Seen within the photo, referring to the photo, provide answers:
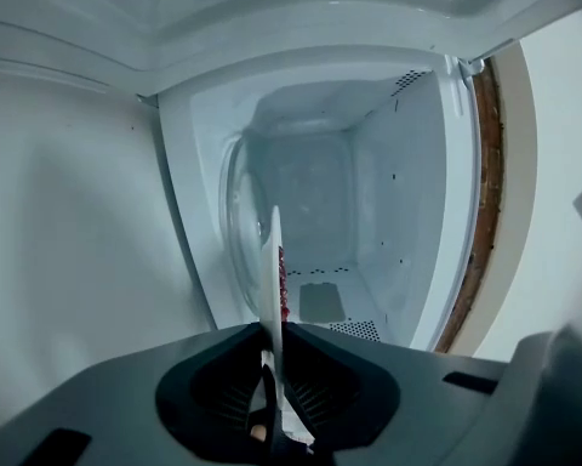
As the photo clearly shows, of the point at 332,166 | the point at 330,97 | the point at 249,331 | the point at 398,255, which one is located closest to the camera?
the point at 249,331

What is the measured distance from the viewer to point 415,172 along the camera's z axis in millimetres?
161

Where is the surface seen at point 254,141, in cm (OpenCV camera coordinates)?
(-5.2, -13.4, 24.7)

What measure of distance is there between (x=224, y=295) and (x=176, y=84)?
174 millimetres

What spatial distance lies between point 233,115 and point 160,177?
0.300 ft

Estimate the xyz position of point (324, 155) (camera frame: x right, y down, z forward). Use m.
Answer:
(0.064, -0.144, 0.327)

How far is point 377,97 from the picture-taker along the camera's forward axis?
0.16 meters

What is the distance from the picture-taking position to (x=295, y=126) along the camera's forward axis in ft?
0.95

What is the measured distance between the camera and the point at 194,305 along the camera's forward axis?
0.15 m

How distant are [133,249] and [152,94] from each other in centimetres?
10.5

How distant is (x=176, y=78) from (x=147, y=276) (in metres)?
0.13

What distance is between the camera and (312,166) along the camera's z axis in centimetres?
33.3

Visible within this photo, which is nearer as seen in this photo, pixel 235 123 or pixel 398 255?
pixel 235 123

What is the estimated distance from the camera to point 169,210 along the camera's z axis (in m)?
0.13

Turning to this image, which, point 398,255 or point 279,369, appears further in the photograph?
point 398,255

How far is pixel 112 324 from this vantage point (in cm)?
6.9

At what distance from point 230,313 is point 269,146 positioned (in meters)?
0.29

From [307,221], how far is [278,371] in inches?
11.39

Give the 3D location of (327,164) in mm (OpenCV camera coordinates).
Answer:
(71, -128, 331)

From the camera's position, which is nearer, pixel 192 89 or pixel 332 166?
pixel 192 89

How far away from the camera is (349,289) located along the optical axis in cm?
30.9

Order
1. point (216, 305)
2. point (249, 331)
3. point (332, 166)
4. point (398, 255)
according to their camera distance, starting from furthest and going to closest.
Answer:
point (332, 166) → point (398, 255) → point (216, 305) → point (249, 331)

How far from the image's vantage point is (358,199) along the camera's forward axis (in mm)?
330
